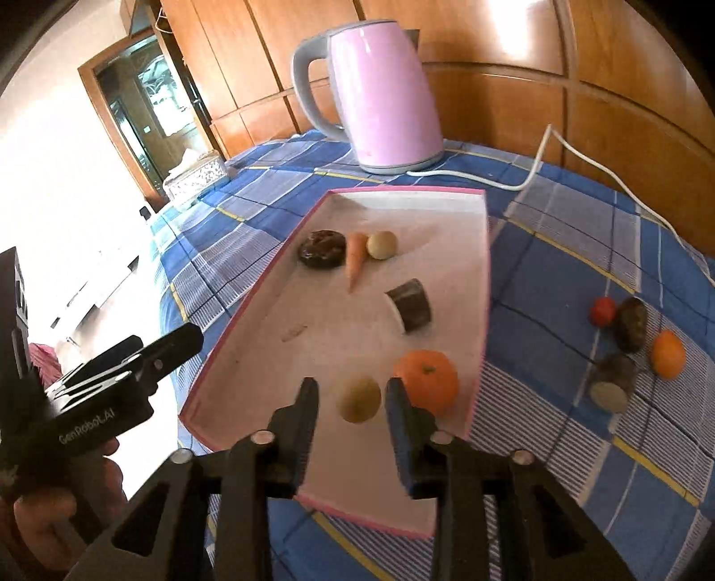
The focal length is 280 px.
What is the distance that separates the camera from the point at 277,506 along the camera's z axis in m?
0.148

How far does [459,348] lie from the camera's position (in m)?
0.179

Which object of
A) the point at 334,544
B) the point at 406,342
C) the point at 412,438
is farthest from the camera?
the point at 406,342

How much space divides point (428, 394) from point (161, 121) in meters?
4.654

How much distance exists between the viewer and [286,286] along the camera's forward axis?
10.53 inches

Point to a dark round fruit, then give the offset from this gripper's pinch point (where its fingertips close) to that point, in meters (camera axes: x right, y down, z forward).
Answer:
(322,249), offset (-0.028, -0.095, 0.124)

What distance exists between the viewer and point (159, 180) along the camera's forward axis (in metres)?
2.953

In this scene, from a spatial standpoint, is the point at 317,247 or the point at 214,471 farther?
the point at 317,247

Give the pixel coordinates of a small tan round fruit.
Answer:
[360,399]

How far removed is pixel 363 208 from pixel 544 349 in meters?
0.250

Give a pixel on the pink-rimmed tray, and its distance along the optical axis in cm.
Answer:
[486,250], 19.2 cm

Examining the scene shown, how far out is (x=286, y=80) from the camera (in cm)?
58.1

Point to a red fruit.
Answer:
(602, 311)

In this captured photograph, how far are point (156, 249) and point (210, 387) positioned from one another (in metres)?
0.492

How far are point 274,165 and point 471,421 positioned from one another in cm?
65.3

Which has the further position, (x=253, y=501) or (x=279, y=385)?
(x=279, y=385)

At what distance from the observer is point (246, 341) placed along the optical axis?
0.231 meters

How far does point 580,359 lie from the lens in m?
0.152

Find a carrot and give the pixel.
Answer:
[355, 259]

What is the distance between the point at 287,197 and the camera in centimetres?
41.8

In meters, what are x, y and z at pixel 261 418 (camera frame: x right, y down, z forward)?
(-0.067, 0.079, 0.186)

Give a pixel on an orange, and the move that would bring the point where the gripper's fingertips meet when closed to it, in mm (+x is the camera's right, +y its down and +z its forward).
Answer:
(427, 373), offset (39, -4, 10)

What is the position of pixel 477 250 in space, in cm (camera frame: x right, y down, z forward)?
(11.5, -5.6, 22.7)
